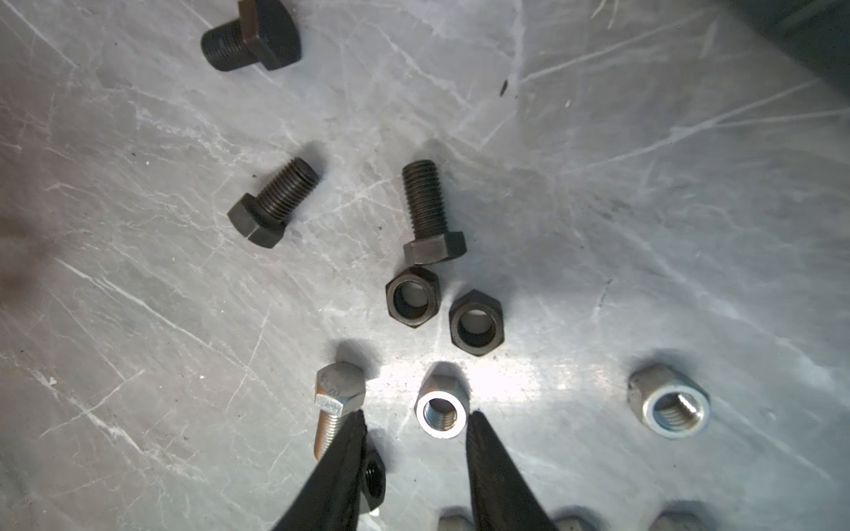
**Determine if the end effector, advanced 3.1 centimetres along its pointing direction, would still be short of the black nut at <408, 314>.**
yes

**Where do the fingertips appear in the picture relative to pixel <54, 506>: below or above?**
above

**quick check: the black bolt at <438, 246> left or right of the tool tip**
right

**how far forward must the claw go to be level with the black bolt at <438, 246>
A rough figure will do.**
4 centimetres

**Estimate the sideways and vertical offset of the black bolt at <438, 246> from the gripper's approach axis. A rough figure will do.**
right by 1 centimetre, up by 4 centimetres

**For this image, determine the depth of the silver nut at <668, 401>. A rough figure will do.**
13 centimetres

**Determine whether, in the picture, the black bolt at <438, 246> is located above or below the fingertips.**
above

